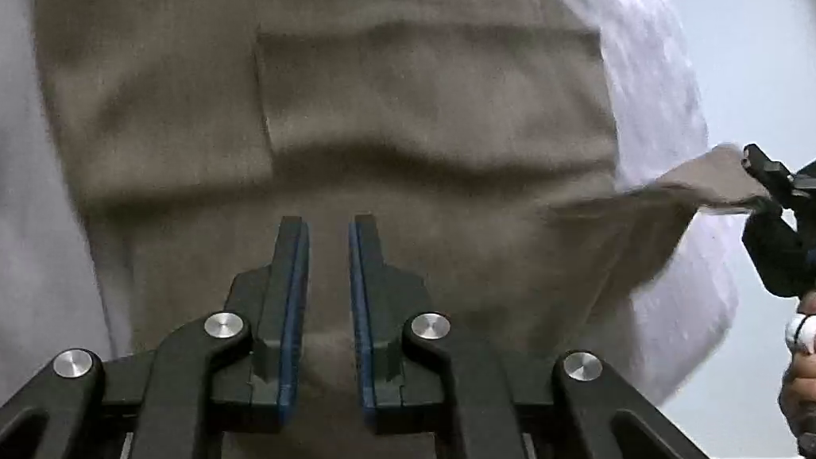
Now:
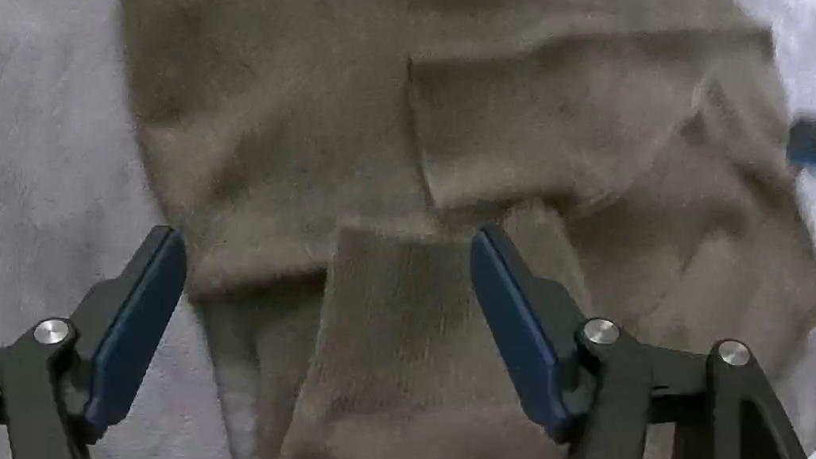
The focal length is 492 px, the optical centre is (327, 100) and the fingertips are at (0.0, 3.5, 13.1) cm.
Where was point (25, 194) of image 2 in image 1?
out of view
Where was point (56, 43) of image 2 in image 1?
out of view
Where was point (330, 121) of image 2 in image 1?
[193, 73]
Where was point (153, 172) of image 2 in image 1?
[53, 104]
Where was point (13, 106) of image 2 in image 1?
out of view
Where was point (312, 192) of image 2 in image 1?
[177, 129]
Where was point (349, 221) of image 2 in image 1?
[206, 157]
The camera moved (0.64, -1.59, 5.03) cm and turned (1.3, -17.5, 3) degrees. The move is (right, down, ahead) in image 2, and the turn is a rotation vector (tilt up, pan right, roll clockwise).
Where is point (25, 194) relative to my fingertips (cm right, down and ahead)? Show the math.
In image 1: out of view, so can't triangulate
Estimated depth ≈ 15.7 cm
Right of the camera ≈ -11.4 cm
Down from the camera ≈ 3.5 cm
From the fingertips = (right, down, depth) - fingertips = (-11.4, 3.5, 15.7) - (0.0, 3.5, 13.1) = (-11.4, 0.0, 2.6) cm
Is that point where the fingertips would close? no
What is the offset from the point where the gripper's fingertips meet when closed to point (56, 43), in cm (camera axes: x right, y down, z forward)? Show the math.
In image 1: out of view, so can't triangulate
Estimated depth ≈ 18.0 cm
Right of the camera ≈ -11.2 cm
Down from the camera ≈ -2.4 cm
From the fingertips = (right, down, depth) - fingertips = (-11.2, -2.4, 18.0) - (0.0, 3.5, 13.1) = (-11.2, -5.9, 4.9) cm
Is that point where the fingertips would close? no
